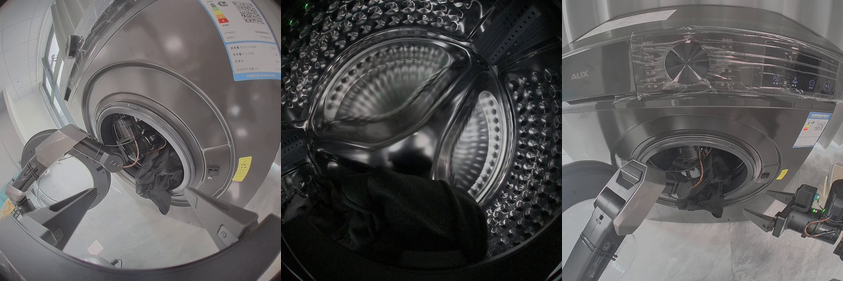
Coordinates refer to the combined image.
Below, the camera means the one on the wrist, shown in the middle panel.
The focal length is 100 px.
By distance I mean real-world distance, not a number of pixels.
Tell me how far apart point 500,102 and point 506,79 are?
0.191 feet

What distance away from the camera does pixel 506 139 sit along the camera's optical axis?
0.19 metres

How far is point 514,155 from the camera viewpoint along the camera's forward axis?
0.558ft

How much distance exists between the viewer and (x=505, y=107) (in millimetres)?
172

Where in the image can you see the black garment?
(411,212)

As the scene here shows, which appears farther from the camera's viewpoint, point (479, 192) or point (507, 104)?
point (479, 192)

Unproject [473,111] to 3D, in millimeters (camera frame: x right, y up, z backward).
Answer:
(102, 57, -169)

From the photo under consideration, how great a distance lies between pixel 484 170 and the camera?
208 mm

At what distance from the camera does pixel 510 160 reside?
0.590 feet

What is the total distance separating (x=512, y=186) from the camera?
157 millimetres

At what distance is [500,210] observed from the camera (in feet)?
0.50

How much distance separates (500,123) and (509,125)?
23mm

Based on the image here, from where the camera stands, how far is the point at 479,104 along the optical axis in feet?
0.57

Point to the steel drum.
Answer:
(408, 90)

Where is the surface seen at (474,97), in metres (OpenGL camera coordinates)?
(0.105, 0.086, -0.164)

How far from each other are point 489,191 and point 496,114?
204 millimetres

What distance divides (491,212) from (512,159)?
14.7 cm
